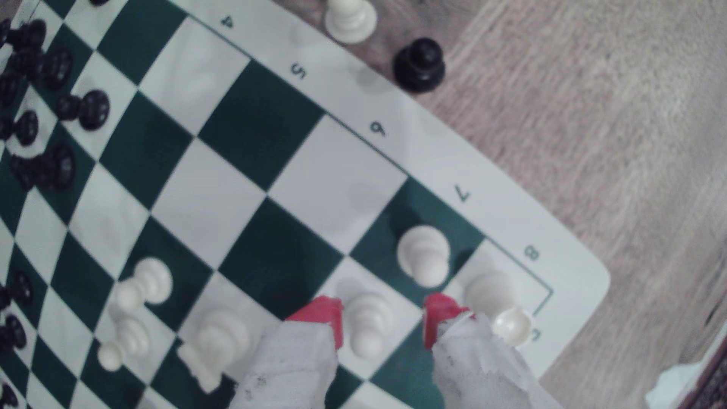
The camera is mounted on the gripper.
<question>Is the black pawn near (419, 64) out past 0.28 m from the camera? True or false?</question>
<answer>false</answer>
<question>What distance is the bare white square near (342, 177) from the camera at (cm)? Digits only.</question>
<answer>16.7</answer>
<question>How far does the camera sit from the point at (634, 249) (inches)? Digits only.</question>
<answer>6.7</answer>
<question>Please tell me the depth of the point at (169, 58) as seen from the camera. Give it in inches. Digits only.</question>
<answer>6.3</answer>
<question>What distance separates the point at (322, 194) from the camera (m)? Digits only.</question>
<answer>0.168</answer>
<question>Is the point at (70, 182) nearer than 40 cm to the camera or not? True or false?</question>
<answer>true</answer>
